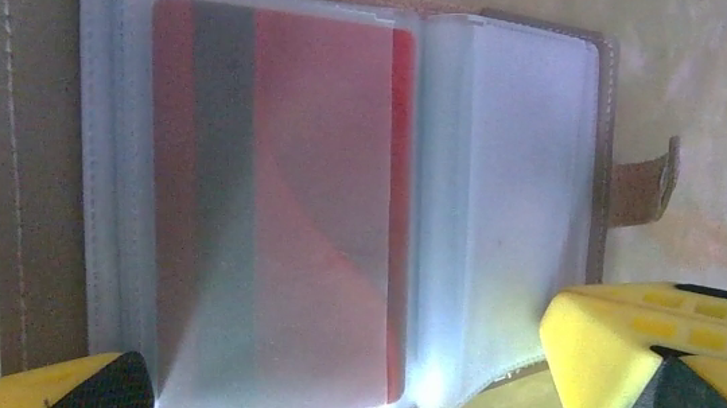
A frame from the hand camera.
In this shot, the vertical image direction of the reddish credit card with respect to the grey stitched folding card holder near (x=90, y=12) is down.
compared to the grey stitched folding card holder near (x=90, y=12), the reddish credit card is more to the right in this shot.
